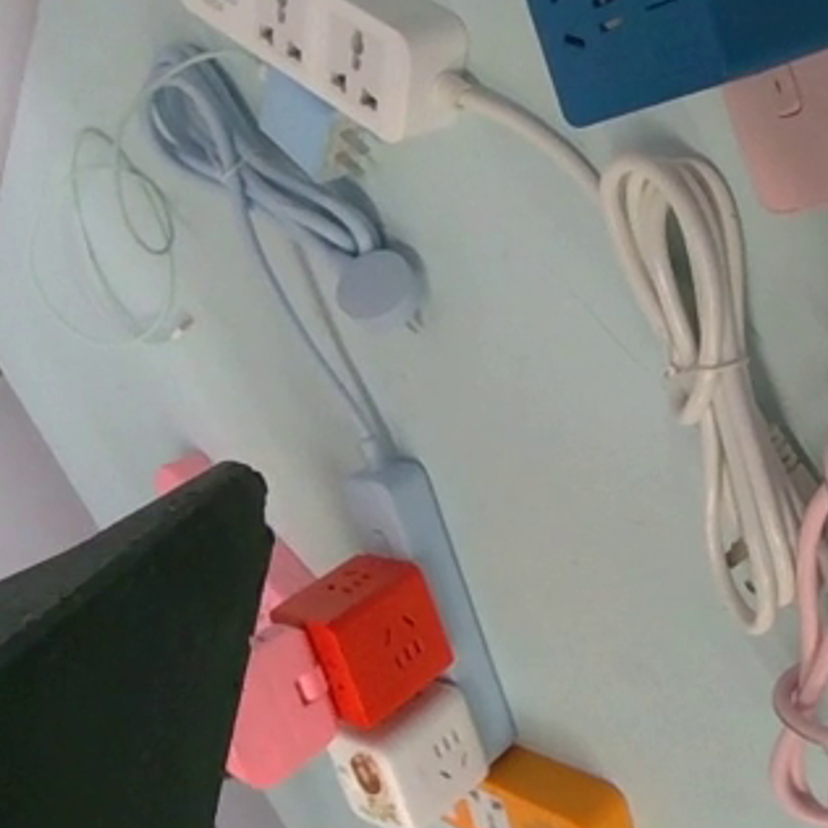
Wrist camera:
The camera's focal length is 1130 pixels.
Measured across, the red cube socket comes to 62 millimetres.
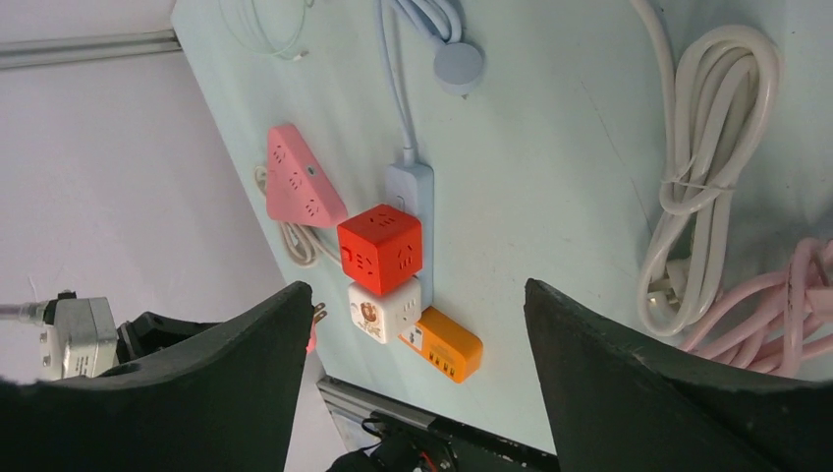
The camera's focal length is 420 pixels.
Measured across, the orange power strip comes to 55 millimetres.
